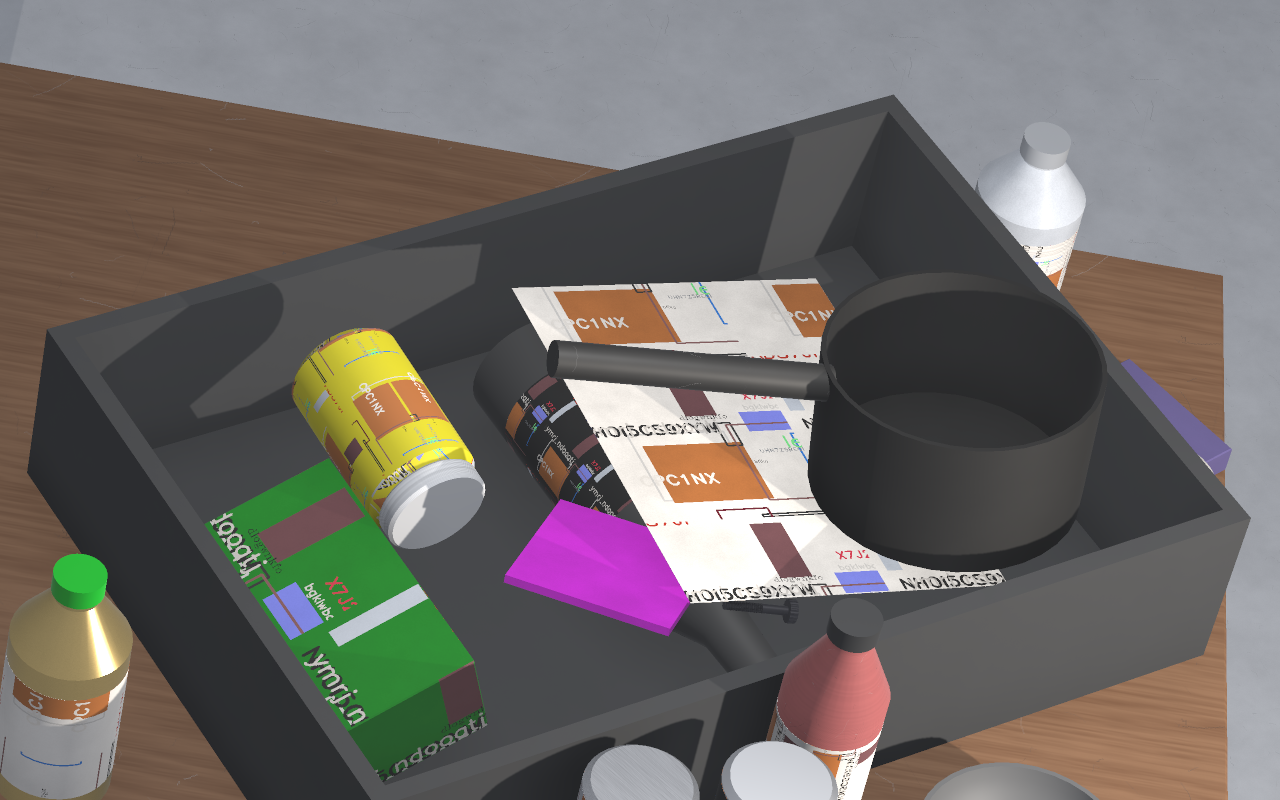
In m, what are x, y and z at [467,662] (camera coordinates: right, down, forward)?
(-0.098, 0.149, 3.266)

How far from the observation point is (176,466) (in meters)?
3.467

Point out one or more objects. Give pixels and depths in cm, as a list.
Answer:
- pot (921, 413): 349.1 cm
- tile (601, 568): 334.1 cm

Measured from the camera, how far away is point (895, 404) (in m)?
3.496

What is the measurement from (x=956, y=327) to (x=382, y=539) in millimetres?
393

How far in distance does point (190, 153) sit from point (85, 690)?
582 millimetres

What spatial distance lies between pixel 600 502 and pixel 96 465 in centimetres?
30.2

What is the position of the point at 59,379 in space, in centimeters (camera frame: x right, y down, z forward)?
(-33.9, -1.2, 336.7)

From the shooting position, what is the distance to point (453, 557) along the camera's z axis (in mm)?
3452

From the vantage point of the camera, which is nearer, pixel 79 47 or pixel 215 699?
pixel 215 699

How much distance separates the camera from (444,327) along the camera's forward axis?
139.52 inches

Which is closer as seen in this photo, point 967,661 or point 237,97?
point 967,661

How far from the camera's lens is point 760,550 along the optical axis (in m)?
3.372

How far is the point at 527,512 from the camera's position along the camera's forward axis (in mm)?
3490

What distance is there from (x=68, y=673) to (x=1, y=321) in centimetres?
41.6

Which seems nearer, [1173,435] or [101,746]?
[101,746]

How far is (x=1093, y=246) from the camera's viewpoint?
495.9 cm

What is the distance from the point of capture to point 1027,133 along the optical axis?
3.595m
